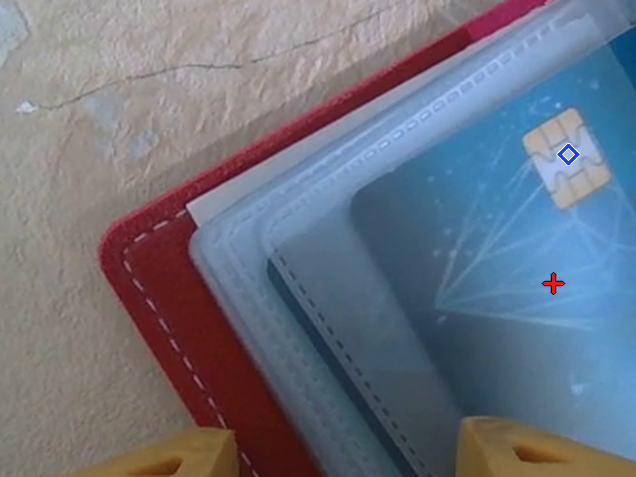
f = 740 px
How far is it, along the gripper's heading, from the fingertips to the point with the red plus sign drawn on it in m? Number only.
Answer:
0.011
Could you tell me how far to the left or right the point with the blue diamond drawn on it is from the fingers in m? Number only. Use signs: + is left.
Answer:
-0.029
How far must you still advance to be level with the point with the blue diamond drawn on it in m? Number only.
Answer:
0.018
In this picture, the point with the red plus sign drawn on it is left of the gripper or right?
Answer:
right
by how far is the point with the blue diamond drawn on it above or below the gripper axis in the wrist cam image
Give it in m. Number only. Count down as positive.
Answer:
-0.033
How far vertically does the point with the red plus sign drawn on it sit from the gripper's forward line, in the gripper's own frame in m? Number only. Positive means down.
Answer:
-0.018
